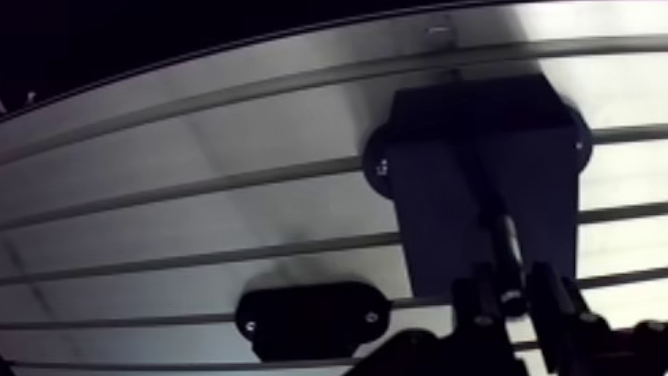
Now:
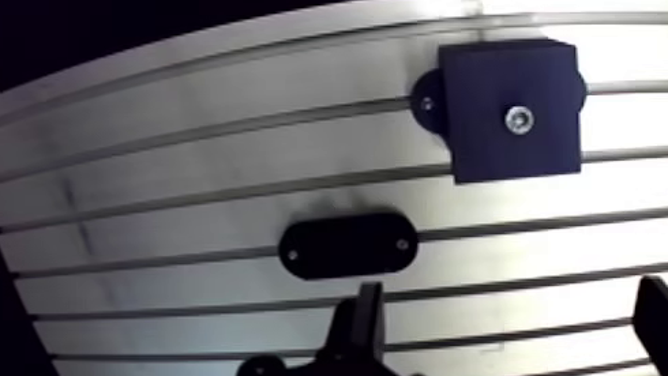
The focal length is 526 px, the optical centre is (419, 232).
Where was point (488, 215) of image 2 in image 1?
hidden
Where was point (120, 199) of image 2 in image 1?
[66, 264]
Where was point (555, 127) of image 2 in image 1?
[545, 228]
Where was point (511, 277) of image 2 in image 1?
hidden
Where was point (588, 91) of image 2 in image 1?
[595, 139]
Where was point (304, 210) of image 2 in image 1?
[259, 278]
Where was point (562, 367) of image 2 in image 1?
out of view
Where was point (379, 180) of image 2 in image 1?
[339, 248]
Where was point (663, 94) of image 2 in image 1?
out of view
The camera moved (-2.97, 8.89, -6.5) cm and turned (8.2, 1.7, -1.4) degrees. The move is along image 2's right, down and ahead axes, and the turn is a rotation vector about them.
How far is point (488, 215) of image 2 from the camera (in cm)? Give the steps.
Same point in image 1: hidden, so can't triangulate
Depth ~ 37.9 cm
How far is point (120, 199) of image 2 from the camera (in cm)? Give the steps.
Same point in image 1: (66, 264)
Lens distortion: too large to triangulate
Depth ~ 37.3 cm
